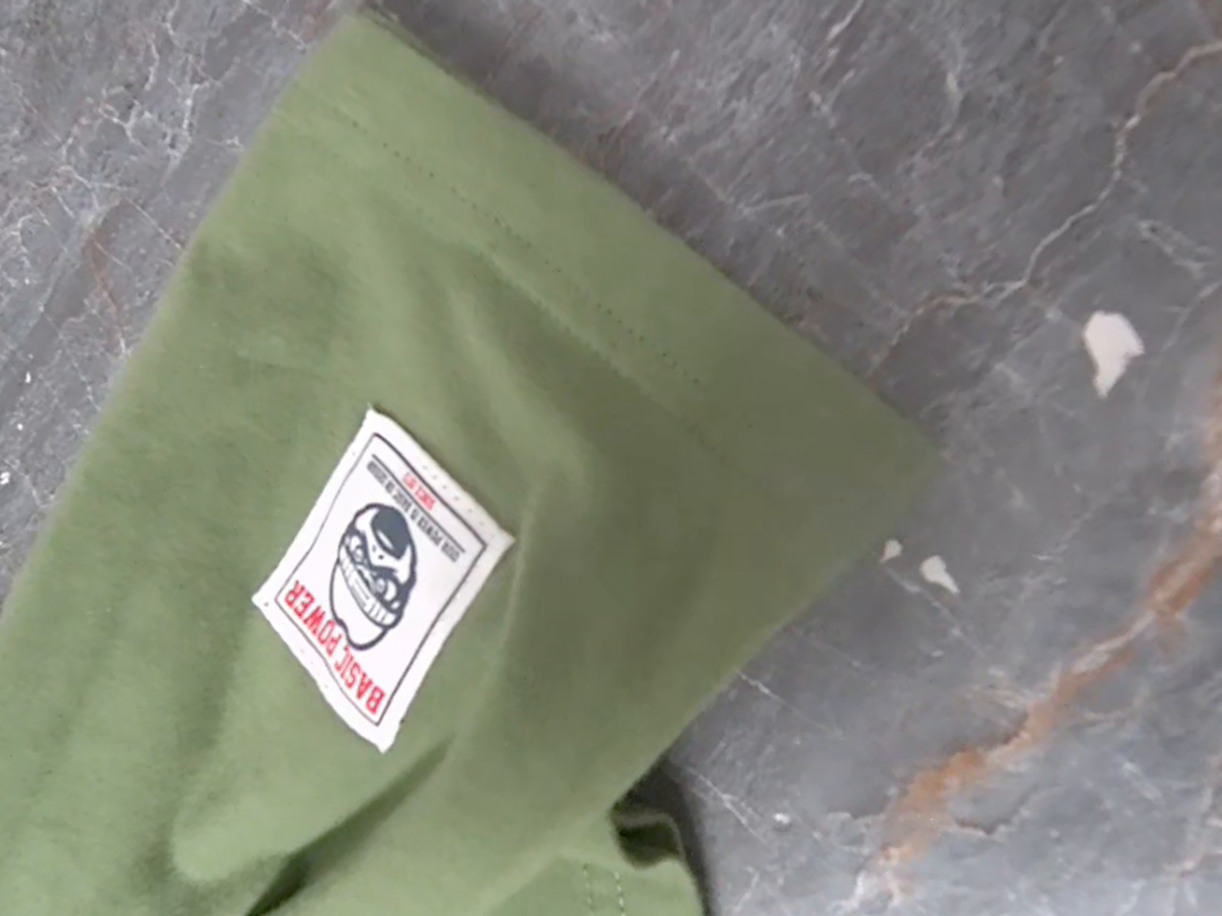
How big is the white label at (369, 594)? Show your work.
Physical span ≈ 4.3 cm
Opposite edges: (315, 682), (445, 473)
Span in the image = sqrt((445 - 315)^2 + (682 - 473)^2) = 246 px
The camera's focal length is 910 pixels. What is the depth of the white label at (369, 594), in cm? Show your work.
Depth = focal length * physical span / span in the image = 910 * 4.3 / 246 = 15.9 cm
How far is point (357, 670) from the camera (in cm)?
16.3
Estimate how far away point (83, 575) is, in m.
0.174
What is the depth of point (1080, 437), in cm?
13.4
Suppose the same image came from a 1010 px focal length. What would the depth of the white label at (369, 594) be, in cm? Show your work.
Depth = focal length * physical span / span in the image = 1010 * 4.3 / 246 = 17.7 cm
